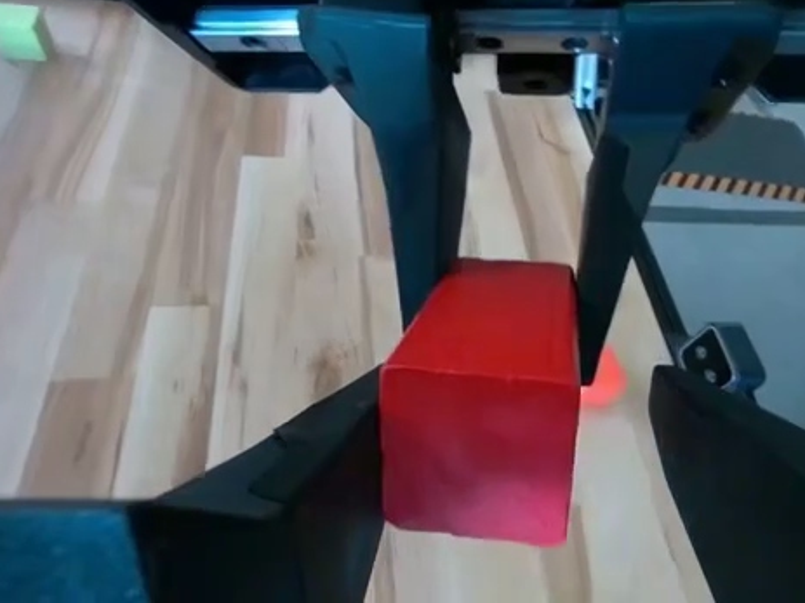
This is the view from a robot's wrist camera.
To be aimed dead at the red block seen at (480, 369), I should move in my camera view up.
From the lens, the red block seen at (480, 369) is about 3.4 inches away.
The lateral correction needed for the red block seen at (480, 369) is to the left.
